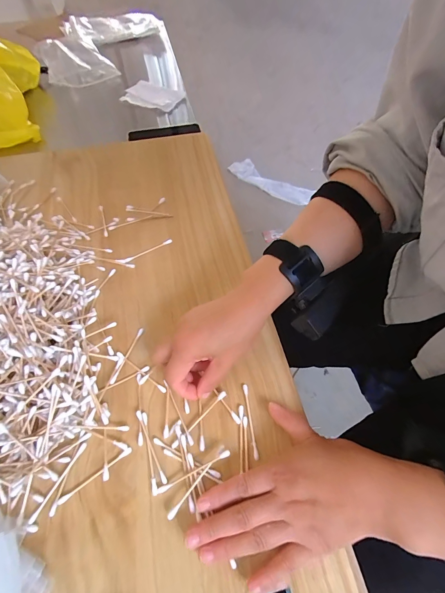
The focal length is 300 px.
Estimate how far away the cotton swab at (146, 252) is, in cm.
42.3
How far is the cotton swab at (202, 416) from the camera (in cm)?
29.9
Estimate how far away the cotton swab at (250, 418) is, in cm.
30.0
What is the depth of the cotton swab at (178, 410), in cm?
30.4
